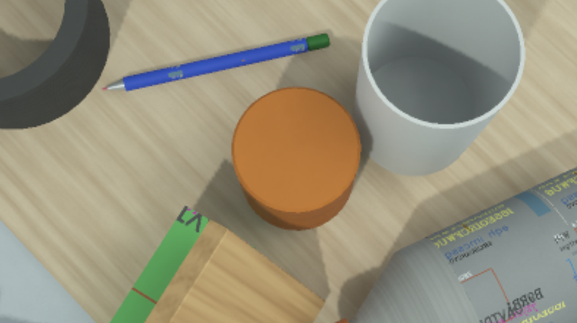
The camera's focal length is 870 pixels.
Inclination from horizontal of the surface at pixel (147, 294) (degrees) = 0°
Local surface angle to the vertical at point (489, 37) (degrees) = 1°
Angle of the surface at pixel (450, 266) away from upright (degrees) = 62°
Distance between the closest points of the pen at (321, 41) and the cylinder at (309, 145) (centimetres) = 3 centimeters
